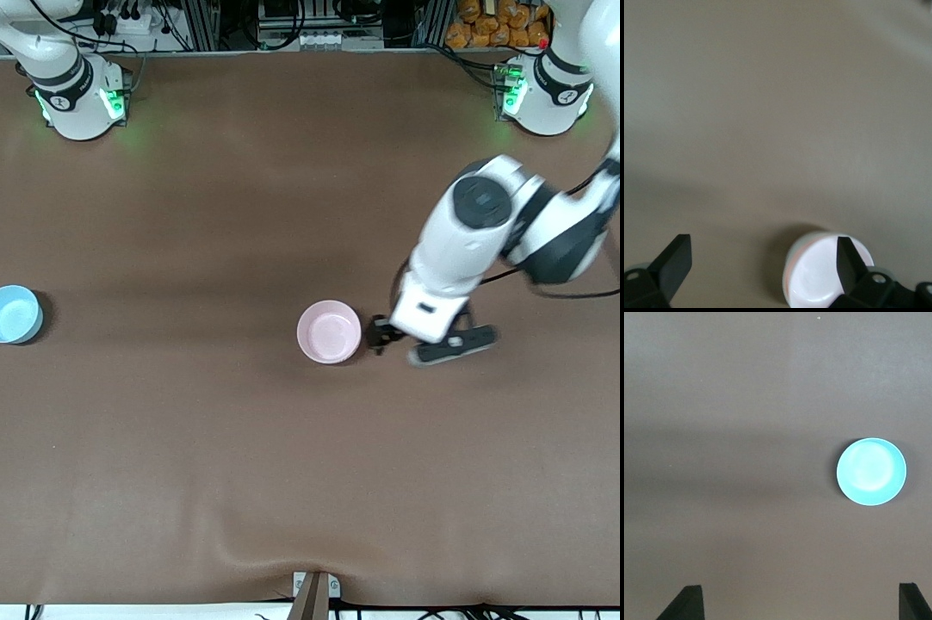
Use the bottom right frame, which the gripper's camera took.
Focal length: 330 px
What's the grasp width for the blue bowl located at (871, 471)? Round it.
12 cm.
